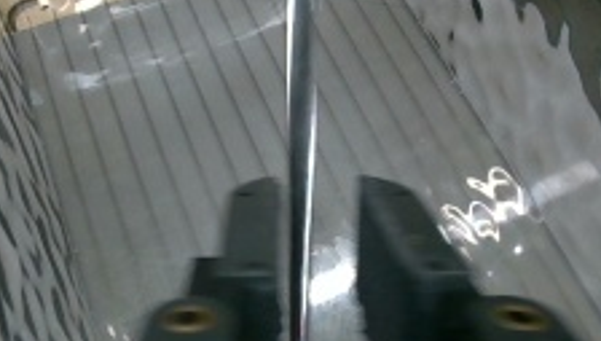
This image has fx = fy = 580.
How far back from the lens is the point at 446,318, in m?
I'd estimate 0.079 m.
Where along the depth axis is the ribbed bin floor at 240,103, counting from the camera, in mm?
About 213 mm from the camera.
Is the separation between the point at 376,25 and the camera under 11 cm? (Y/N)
N
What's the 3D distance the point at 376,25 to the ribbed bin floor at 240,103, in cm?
Close to 6.3 cm.
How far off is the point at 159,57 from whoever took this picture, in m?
Approximately 0.219 m.
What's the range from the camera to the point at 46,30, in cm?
It's 22.2 cm away.
